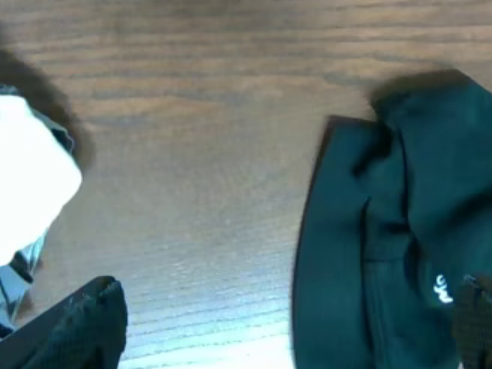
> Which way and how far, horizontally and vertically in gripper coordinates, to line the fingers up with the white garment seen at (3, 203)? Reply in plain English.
To center the white garment seen at (3, 203) on the tool axis, the gripper moves 0.156 m to the left and 0.081 m down.
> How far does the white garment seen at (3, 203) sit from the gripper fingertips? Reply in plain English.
Distance from the claw tips to the white garment seen at (3, 203) is estimated at 0.230 m.
